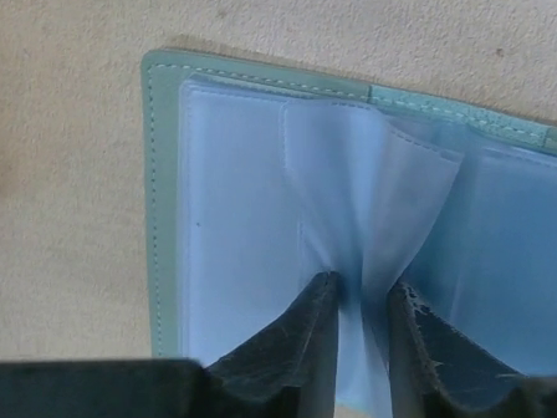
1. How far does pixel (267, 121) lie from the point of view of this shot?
Pixel (267, 121) sits about 14.0 cm away.
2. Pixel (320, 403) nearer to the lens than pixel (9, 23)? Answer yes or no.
yes
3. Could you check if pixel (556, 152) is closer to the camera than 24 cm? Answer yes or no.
yes
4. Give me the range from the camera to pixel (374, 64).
Approximately 12.9 cm.
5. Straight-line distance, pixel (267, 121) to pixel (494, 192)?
roughly 6.0 cm
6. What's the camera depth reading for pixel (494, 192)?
Looks like 12.5 cm.
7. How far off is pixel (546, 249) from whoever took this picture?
Maybe 12.5 cm.
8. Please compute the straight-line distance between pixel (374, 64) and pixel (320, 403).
About 7.9 cm, straight-line.
